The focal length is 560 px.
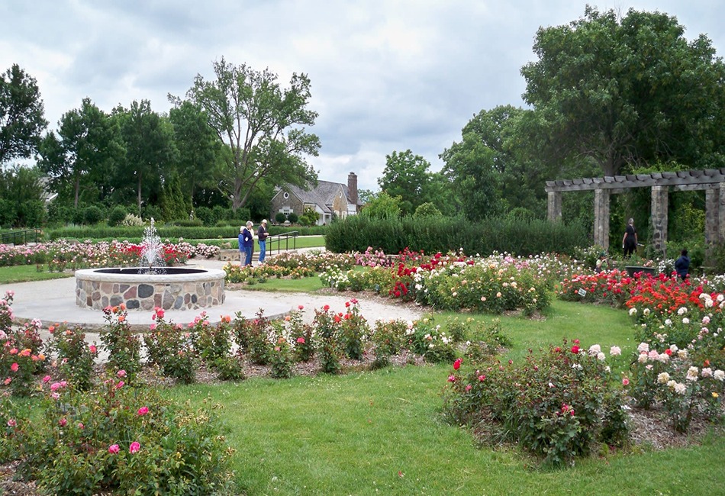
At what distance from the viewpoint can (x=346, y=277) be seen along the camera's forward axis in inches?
487

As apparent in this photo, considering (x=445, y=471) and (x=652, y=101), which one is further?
(x=652, y=101)

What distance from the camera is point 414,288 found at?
34.6ft

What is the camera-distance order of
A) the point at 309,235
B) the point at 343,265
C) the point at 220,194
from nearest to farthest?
the point at 343,265
the point at 309,235
the point at 220,194

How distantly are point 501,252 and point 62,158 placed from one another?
35339 mm

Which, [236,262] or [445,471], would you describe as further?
[236,262]

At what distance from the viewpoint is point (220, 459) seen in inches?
117

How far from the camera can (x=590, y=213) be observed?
28672 mm

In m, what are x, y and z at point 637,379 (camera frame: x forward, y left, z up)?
(4.33, -2.11, -1.01)

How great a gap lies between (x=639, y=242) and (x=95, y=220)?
97.4ft

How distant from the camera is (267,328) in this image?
281 inches

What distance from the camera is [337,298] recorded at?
36.9 ft

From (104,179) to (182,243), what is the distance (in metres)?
26.2

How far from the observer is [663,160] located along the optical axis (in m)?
27.5

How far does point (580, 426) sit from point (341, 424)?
167 cm

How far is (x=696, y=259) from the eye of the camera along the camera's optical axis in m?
16.4

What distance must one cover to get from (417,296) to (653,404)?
5.97 metres

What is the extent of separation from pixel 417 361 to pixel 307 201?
59.1 m

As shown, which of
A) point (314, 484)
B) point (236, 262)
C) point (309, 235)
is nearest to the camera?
point (314, 484)

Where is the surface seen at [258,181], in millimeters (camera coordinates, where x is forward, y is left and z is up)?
(55812, 10306, 6531)

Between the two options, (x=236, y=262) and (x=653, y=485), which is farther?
(x=236, y=262)

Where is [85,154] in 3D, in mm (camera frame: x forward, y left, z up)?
(40812, 20014, 6763)

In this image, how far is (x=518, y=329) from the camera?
7934 millimetres
